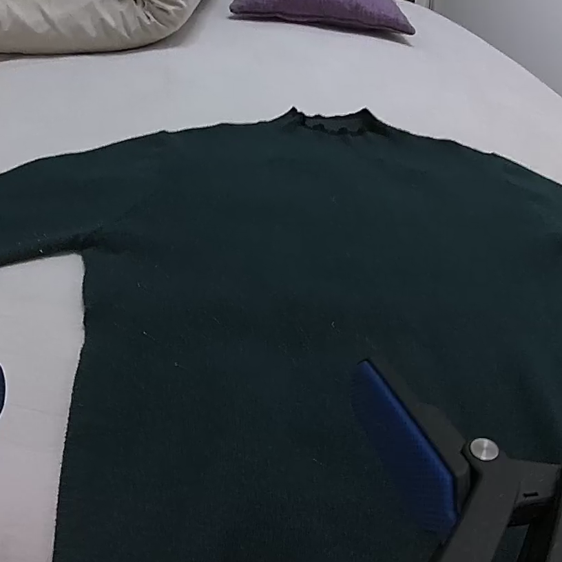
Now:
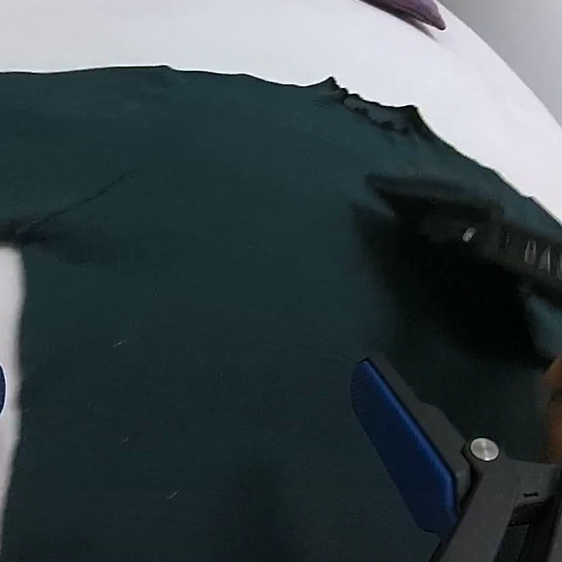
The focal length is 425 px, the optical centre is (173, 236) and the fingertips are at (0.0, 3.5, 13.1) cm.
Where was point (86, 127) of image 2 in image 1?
[112, 179]
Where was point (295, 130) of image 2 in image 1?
[267, 156]
